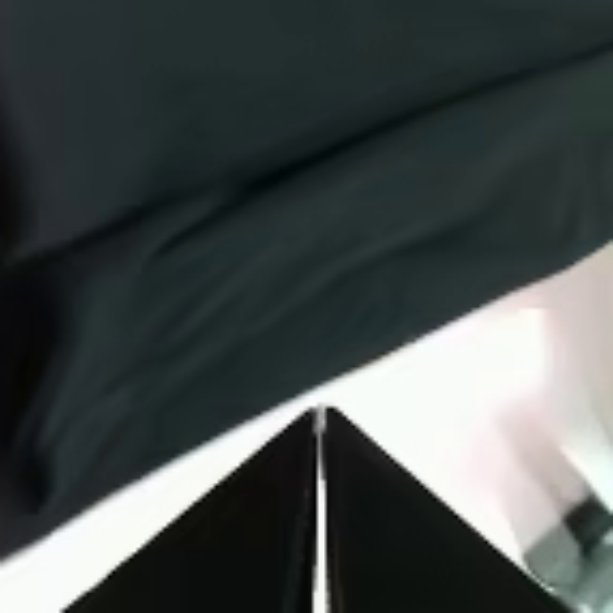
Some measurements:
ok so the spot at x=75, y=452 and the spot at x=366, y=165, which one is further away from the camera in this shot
The spot at x=366, y=165

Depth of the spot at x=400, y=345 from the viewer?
40.9 cm

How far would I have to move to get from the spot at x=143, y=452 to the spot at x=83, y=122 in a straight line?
10.8 cm

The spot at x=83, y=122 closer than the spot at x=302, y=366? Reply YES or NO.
YES

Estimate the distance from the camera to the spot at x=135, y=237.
29.0 cm

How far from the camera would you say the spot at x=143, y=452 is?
32.1 cm

